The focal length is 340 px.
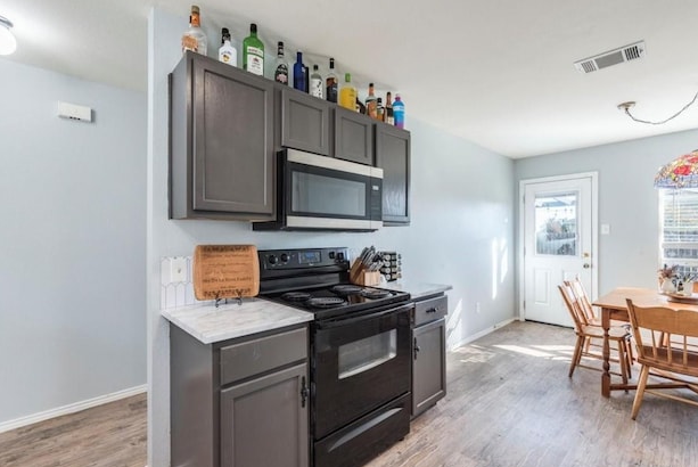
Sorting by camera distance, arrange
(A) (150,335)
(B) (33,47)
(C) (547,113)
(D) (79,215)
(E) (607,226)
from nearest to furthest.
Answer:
(A) (150,335), (B) (33,47), (D) (79,215), (C) (547,113), (E) (607,226)

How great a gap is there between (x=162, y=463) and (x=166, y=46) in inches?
85.5

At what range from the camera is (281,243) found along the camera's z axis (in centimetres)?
224

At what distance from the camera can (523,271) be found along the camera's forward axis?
5.13 m

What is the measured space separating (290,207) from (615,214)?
4.36m

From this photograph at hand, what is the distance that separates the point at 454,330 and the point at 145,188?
3385 millimetres

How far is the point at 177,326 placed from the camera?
167cm

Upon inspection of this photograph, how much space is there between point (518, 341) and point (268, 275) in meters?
3.43

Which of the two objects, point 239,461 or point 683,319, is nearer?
point 239,461

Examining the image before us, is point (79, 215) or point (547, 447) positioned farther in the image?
point (79, 215)

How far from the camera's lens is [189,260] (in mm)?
1836

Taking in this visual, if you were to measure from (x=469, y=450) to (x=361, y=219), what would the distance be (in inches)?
61.3

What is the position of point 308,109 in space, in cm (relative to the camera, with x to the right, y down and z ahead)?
(-25, -73, 205)

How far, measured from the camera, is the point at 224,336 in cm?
135

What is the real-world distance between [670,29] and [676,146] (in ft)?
8.78

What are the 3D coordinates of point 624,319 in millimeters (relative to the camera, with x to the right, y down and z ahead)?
(2095, 655, 2656)

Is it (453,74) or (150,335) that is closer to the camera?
(150,335)

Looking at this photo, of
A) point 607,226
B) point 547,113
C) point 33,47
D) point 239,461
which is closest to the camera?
point 239,461

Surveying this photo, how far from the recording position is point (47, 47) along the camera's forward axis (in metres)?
2.06

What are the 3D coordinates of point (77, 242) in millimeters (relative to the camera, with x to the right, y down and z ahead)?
(-1971, 62, 2473)

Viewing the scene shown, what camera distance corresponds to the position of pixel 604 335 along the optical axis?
2.78m

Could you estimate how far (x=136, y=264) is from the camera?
2740 millimetres

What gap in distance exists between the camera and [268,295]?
6.71ft
